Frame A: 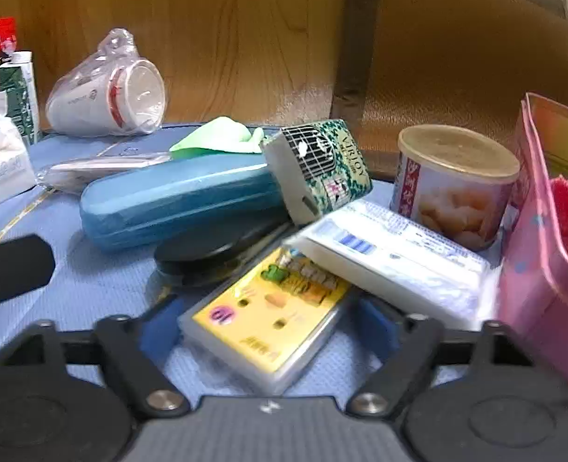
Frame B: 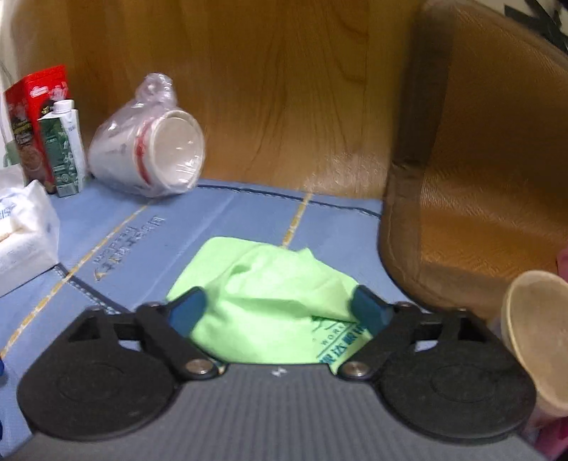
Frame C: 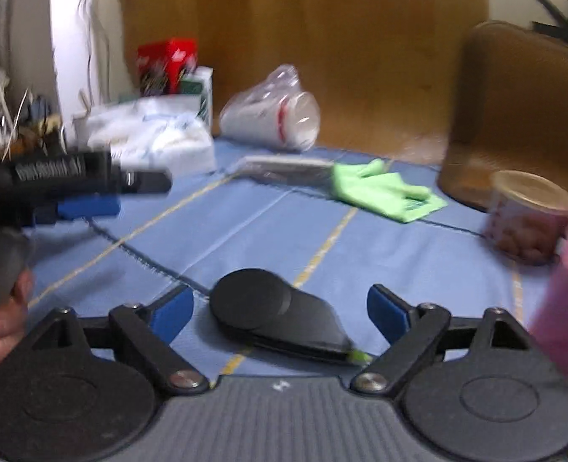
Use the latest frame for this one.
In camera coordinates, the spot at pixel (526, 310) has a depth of sixteen centimetres.
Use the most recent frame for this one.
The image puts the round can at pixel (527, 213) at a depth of eighteen centimetres.
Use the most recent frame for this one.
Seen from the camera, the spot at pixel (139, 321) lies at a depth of eight centimetres.
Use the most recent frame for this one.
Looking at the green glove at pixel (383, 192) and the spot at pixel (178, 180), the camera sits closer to the green glove at pixel (383, 192).
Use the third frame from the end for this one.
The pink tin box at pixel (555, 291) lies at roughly nine centimetres from the camera.
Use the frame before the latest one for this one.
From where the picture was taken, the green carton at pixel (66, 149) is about twenty-five centimetres away.
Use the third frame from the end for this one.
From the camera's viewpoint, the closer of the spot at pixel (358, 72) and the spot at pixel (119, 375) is the spot at pixel (119, 375).
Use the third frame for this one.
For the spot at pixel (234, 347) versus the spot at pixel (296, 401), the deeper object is the spot at pixel (234, 347).
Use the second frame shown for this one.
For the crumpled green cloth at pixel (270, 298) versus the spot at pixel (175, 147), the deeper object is the spot at pixel (175, 147).
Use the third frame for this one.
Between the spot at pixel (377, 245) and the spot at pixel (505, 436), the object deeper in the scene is the spot at pixel (377, 245).
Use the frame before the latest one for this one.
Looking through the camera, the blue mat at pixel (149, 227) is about twenty-one centimetres away.
